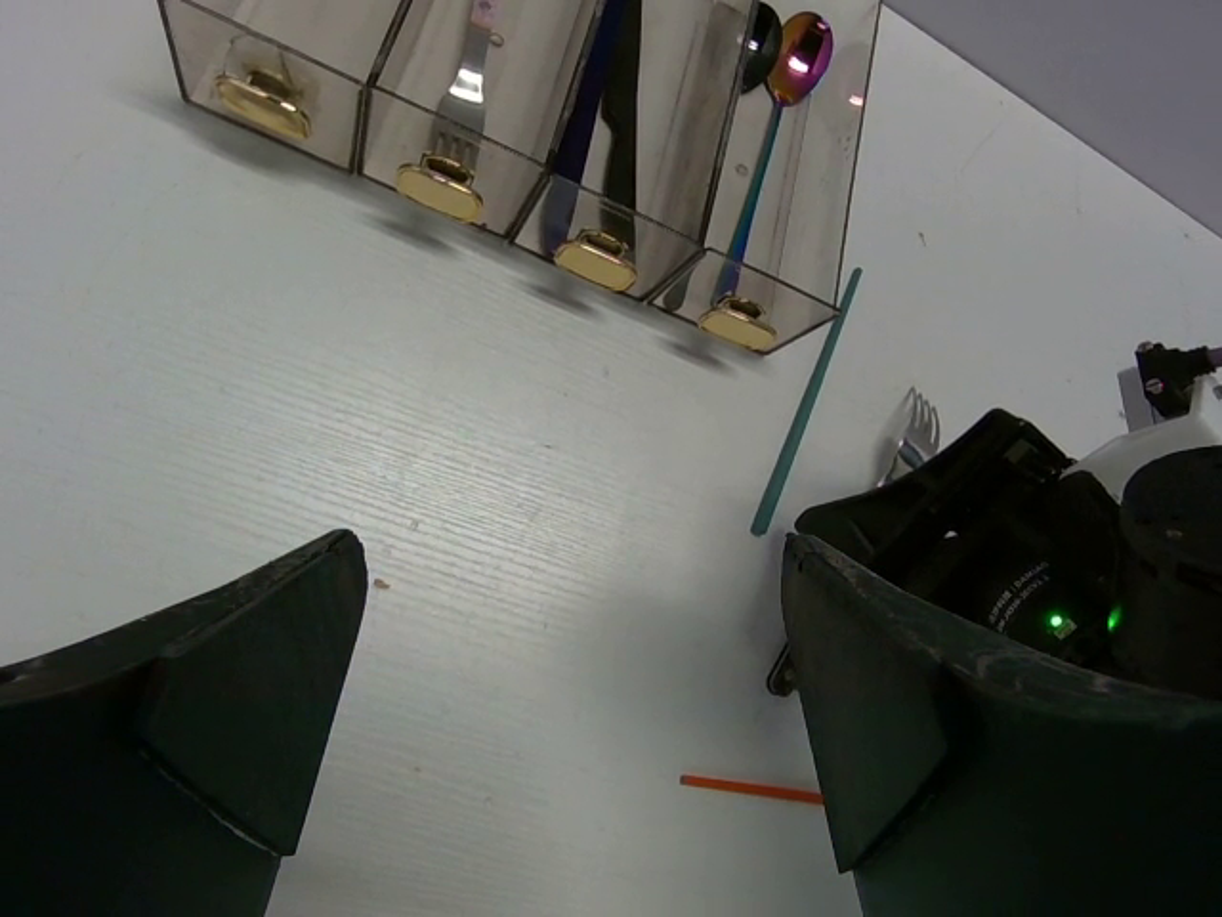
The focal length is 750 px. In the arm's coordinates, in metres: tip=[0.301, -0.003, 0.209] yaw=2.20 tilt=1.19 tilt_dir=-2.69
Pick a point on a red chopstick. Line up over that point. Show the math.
Red chopstick: at (694, 782)
Going straight down, the gripper lands at: (401, 613)
Error right in the picture: about 0.144 m
Error up in the picture: about -0.075 m
Picture right, in the arm's axes = (cos(yaw), sin(yaw)) = (cos(2.20), sin(2.20)) = (-0.589, 0.808)
Picture up, in the arm's axes = (-sin(yaw), cos(yaw)) = (-0.808, -0.589)
Move = error right * picture right + error up * picture up = 0.144 * (-0.589, 0.808) + (-0.075) * (-0.808, -0.589) = (-0.024, 0.161) m
New position = tip + move = (0.301, -0.003) + (-0.024, 0.161) = (0.277, 0.158) m
Distance to move = sqrt((-0.024)^2 + 0.161^2) = 0.163 m
Lined up to begin with (within 0.02 m)? 0.163 >= 0.02, so no
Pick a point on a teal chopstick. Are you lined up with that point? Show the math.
Teal chopstick: at (760, 524)
Going straight down, the gripper lands at: (401, 613)
Error right in the picture: about 0.185 m
Error up in the picture: about 0.053 m
Picture right, in the arm's axes = (cos(yaw), sin(yaw)) = (cos(2.20), sin(2.20)) = (-0.589, 0.808)
Picture up, in the arm's axes = (-sin(yaw), cos(yaw)) = (-0.808, -0.589)
Move = error right * picture right + error up * picture up = 0.185 * (-0.589, 0.808) + 0.053 * (-0.808, -0.589) = (-0.152, 0.118) m
New position = tip + move = (0.301, -0.003) + (-0.152, 0.118) = (0.149, 0.115) m
Distance to move = sqrt((-0.152)^2 + 0.118^2) = 0.192 m
Lined up (within 0.02 m)? 0.192 >= 0.02, so no
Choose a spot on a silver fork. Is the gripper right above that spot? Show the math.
Silver fork: at (909, 449)
Going straight down, the gripper lands at: (401, 613)
Error right in the picture: about 0.286 m
Error up in the picture: about 0.105 m
Picture right, in the arm's axes = (cos(yaw), sin(yaw)) = (cos(2.20), sin(2.20)) = (-0.589, 0.808)
Picture up, in the arm's axes = (-sin(yaw), cos(yaw)) = (-0.808, -0.589)
Move = error right * picture right + error up * picture up = 0.286 * (-0.589, 0.808) + 0.105 * (-0.808, -0.589) = (-0.253, 0.169) m
New position = tip + move = (0.301, -0.003) + (-0.253, 0.169) = (0.048, 0.166) m
Distance to move = sqrt((-0.253)^2 + 0.169^2) = 0.304 m
Lined up (within 0.02 m)? 0.304 >= 0.02, so no
